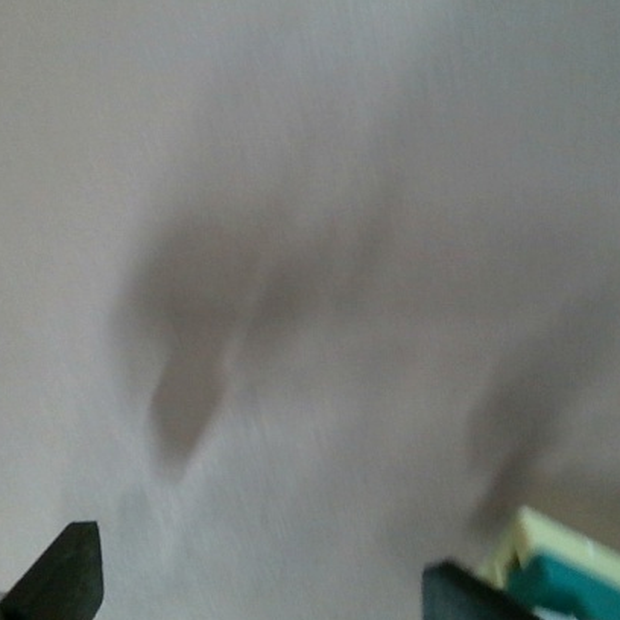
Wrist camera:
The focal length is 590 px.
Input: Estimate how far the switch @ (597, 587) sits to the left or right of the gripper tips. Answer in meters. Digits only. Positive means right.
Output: 0.079
